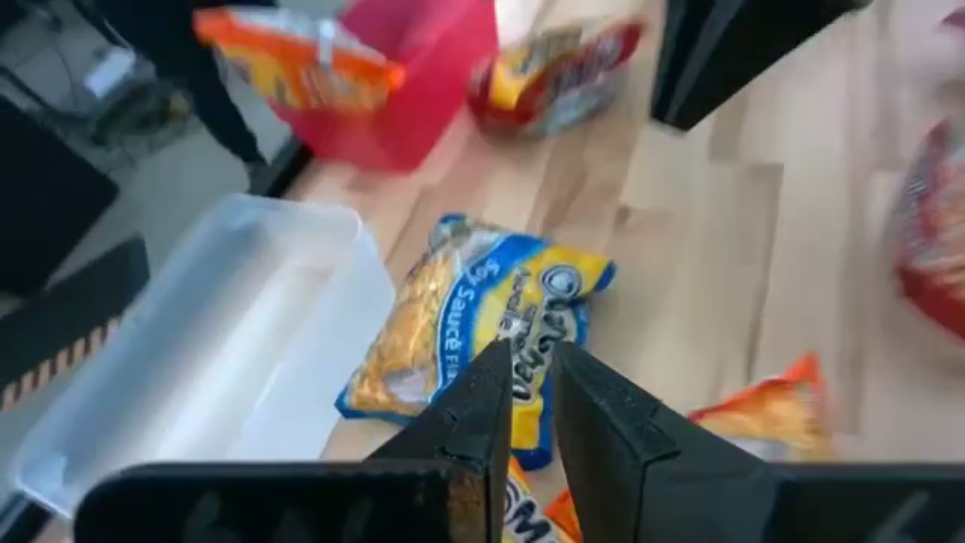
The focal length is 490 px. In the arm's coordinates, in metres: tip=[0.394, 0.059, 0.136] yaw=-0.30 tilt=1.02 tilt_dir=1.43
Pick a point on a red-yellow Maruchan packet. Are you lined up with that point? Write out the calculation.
Red-yellow Maruchan packet: at (528, 513)
Going straight down, the gripper lands at: (590, 503)
Error right in the picture ≈ -0.020 m
Error up in the picture ≈ -0.012 m
Picture right, in the arm's axes = (cos(yaw), sin(yaw)) = (cos(-0.30), sin(-0.30)) = (0.955, -0.296)
Picture up, in the arm's axes = (-sin(yaw), cos(yaw)) = (0.296, 0.955)
Move = error right × picture right + error up × picture up = -0.020 × (0.955, -0.296) + (-0.012) × (0.296, 0.955) = (-0.023, -0.006) m
New position = tip + move = (0.394, 0.059) + (-0.023, -0.006) = (0.371, 0.053) m
Distance to move = √((-0.023)² + (-0.006)²) = 0.024 m
Lined up (within 0.02 m)? 0.024 ≥ 0.02, so no
